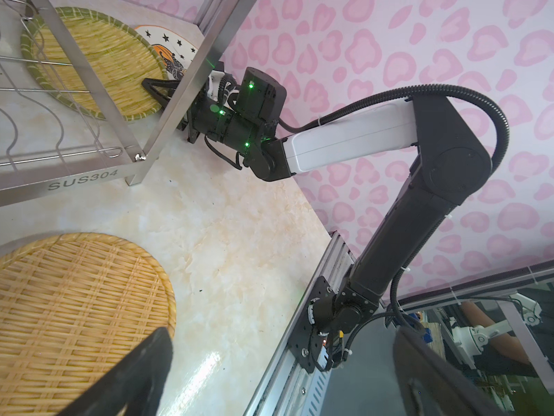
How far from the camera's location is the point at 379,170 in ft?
2.12

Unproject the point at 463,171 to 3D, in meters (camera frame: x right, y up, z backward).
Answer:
(0.201, 0.036, -0.246)

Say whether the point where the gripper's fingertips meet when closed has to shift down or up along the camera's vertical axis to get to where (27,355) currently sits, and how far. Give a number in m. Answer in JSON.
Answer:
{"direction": "down", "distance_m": 0.070}

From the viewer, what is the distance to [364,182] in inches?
26.68

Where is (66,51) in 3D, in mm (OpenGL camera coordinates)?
(-271, 189, -304)

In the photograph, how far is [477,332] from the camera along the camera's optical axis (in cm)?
105.5

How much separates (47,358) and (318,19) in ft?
2.49

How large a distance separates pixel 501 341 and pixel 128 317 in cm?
146.1

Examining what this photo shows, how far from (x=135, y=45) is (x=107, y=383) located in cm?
51.5

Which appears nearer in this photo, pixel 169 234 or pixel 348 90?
pixel 169 234

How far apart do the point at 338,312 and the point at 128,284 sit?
1.073 ft

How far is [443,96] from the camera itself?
0.771ft

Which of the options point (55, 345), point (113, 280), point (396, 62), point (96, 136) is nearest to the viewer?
point (55, 345)

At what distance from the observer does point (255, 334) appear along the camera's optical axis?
1.265 ft

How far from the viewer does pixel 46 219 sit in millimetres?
264

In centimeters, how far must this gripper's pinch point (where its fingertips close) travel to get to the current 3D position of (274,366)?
35.1

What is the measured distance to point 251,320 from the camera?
39.2 centimetres

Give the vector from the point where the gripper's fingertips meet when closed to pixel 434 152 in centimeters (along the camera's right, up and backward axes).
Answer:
(17.2, 10.8, -15.8)

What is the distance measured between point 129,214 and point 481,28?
732 mm

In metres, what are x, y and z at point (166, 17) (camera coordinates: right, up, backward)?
(-0.279, 0.448, -0.589)

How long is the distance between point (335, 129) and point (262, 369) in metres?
0.36

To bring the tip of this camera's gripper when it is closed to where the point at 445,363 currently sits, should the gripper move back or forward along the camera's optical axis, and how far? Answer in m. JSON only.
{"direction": "back", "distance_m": 0.025}

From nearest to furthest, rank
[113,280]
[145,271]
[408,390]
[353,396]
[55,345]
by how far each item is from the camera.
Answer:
1. [408,390]
2. [55,345]
3. [113,280]
4. [145,271]
5. [353,396]

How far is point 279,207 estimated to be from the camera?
22.86 inches

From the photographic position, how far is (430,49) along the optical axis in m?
0.51

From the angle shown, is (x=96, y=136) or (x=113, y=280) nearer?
(x=113, y=280)

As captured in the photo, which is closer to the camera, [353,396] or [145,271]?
[145,271]
